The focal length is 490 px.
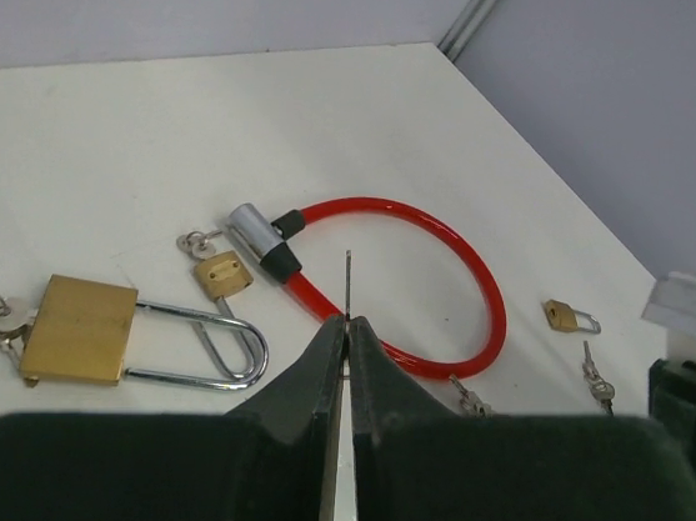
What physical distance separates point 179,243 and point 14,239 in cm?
9.1

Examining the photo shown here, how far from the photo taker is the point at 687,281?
0.214m

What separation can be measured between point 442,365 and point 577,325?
0.627ft

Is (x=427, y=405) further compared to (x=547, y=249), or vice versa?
(x=547, y=249)

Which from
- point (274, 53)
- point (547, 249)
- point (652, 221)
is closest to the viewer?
point (274, 53)

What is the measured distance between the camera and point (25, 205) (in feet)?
0.954

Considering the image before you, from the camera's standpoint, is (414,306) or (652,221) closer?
(414,306)

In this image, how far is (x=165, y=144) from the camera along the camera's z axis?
0.368 metres

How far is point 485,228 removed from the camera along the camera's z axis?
0.510 meters

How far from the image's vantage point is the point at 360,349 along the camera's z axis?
4.57 inches

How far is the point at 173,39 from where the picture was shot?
0.410 metres

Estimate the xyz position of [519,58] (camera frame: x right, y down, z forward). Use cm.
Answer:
(25.0, -29.5, 70.3)

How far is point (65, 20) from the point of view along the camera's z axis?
1.112 ft

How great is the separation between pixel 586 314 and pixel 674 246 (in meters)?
0.259

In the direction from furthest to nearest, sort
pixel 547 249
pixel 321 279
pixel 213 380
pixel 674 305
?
1. pixel 547 249
2. pixel 321 279
3. pixel 213 380
4. pixel 674 305

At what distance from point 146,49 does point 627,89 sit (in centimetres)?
58.1

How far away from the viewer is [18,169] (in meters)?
0.301

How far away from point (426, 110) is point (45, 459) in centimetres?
60.7

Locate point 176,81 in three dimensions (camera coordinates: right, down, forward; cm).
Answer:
(-14.4, -15.1, 41.2)

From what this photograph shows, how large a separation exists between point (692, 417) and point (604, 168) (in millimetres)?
531

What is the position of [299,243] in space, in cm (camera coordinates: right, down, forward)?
(-3.7, -1.3, 37.6)

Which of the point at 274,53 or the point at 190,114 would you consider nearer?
the point at 190,114

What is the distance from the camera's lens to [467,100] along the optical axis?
671 millimetres
